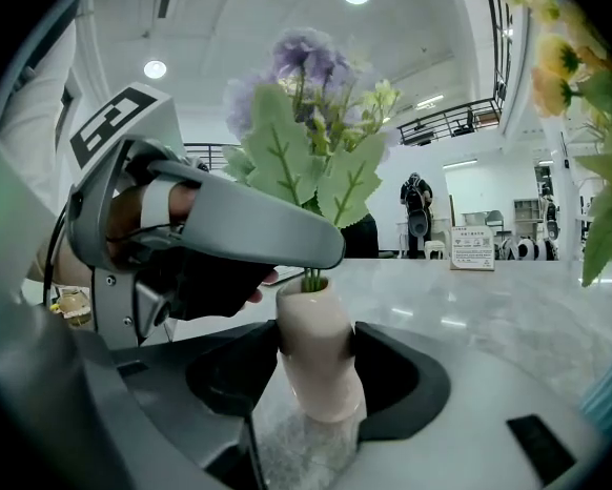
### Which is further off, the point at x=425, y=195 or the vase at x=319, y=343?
The point at x=425, y=195, I'd say.

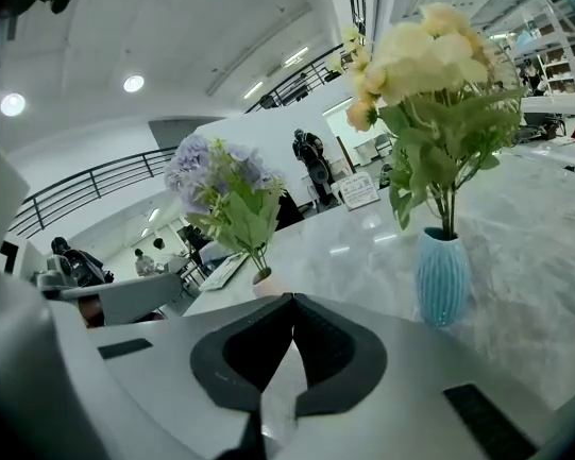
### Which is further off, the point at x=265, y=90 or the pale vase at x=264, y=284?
The point at x=265, y=90, I'd say.

